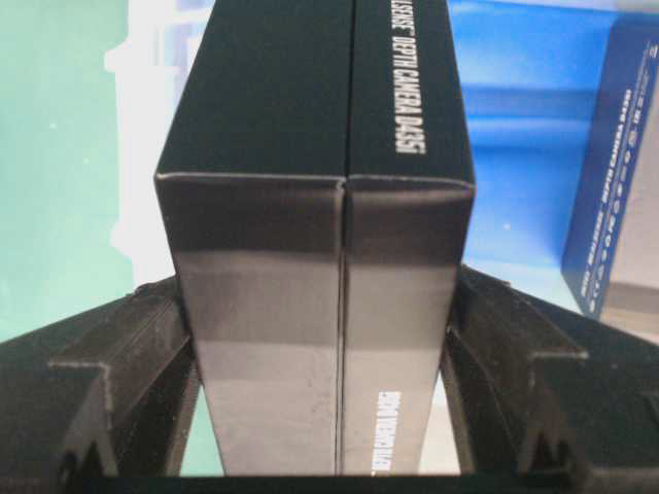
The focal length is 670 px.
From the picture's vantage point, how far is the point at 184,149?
99mm

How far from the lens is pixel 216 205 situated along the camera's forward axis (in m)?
0.098

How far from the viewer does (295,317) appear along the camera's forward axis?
0.394 ft

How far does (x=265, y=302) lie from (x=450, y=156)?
4.1 centimetres

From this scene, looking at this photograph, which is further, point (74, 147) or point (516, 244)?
point (74, 147)

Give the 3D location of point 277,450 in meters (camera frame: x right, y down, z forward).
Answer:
(-0.011, 0.044, 0.152)

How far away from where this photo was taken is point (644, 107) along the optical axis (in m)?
0.292

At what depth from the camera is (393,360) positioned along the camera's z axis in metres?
0.130

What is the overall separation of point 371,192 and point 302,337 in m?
0.039

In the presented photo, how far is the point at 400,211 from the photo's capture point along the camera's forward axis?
3.87 inches

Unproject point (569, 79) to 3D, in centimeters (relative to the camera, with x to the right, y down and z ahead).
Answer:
(13.5, -9.7, 36.8)

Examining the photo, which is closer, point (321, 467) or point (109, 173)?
point (321, 467)

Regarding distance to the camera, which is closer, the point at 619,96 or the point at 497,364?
the point at 497,364

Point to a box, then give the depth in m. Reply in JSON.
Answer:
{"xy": [320, 206], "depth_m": 0.097}

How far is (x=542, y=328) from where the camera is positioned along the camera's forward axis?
4.13 inches

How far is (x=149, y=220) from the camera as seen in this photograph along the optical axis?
29.4 cm

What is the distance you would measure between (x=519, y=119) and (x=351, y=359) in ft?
0.942

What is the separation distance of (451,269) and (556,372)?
0.025 meters
